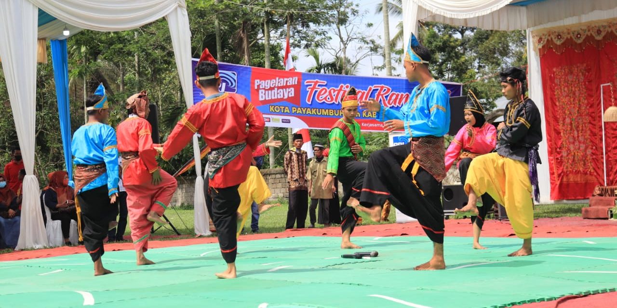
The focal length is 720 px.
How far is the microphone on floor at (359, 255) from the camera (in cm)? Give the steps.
Edges: (341, 256), (378, 254)
Actual size ≈ 35.5 cm
Size in the image = √((378 - 341)² + (256 - 254)²) = 37 px
Depth = focal length · actual size / size in the image = 720 · 35.5 / 37 = 690.8 cm
